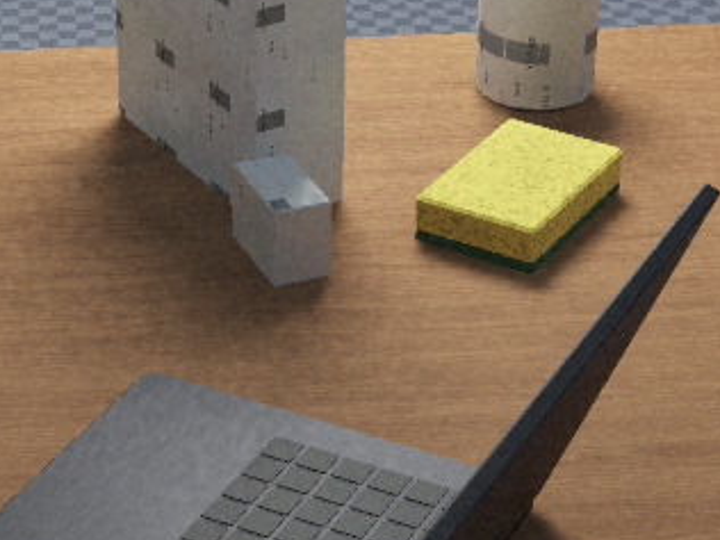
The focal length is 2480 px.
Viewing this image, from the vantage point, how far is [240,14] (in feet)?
4.431

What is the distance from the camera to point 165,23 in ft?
4.700

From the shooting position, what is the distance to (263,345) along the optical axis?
1.293 meters

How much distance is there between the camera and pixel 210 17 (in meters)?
1.381

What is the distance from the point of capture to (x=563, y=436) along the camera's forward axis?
1.077m

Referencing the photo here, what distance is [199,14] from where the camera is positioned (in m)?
1.392

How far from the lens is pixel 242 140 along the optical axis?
1388 mm

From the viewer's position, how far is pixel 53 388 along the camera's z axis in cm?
125.3

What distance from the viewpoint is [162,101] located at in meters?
1.462
